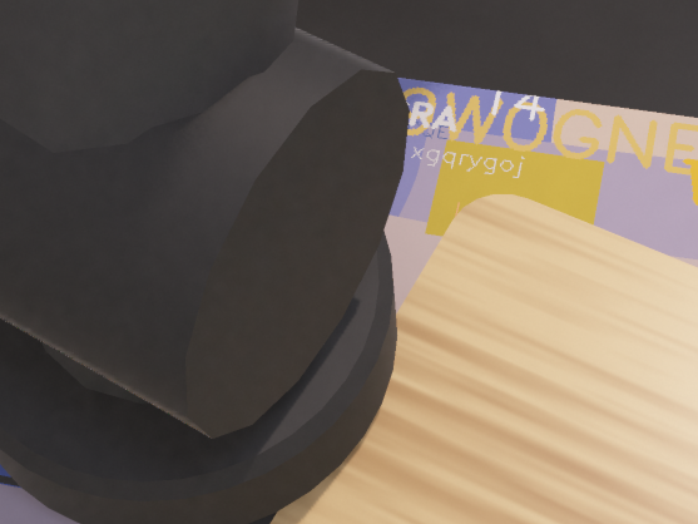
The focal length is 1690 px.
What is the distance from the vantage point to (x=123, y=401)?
0.465 meters

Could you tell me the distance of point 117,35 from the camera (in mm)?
361

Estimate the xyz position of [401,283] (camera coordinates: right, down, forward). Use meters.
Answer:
(0.016, 0.007, 0.520)

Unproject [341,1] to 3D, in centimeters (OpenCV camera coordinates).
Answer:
(-0.6, -21.9, 142.7)

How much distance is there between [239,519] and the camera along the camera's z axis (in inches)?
18.62

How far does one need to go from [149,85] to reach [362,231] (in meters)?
0.094

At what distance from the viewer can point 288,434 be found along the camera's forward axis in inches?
17.99

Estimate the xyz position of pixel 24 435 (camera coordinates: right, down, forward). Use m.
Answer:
(-0.089, 0.048, 0.462)

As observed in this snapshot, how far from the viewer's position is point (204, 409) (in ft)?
1.324

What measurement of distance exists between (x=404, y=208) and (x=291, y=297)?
120mm

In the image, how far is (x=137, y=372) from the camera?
39.6cm

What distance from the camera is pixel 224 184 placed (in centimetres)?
37.1

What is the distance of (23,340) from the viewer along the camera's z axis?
18.79 inches

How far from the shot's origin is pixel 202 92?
376 millimetres
